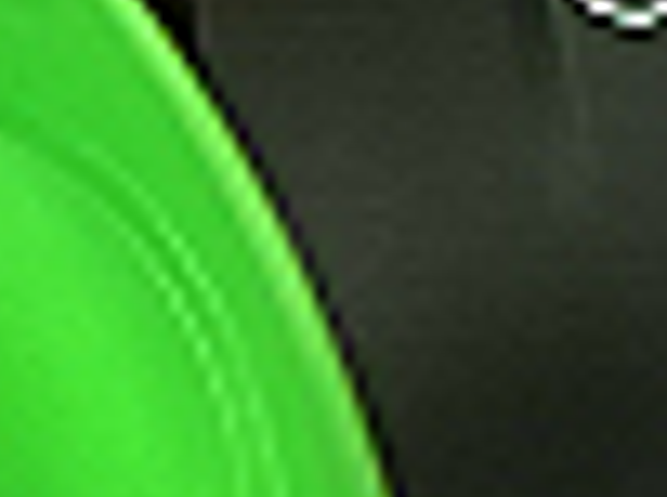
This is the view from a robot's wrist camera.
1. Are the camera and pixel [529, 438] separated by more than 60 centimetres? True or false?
False.
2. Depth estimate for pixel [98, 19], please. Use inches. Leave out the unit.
4.4
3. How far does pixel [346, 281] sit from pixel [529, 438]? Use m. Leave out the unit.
0.085
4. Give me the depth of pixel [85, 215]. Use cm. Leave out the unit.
16.0
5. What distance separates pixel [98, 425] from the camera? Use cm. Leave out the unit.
16.2
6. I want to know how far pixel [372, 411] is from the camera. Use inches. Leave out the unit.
18.1
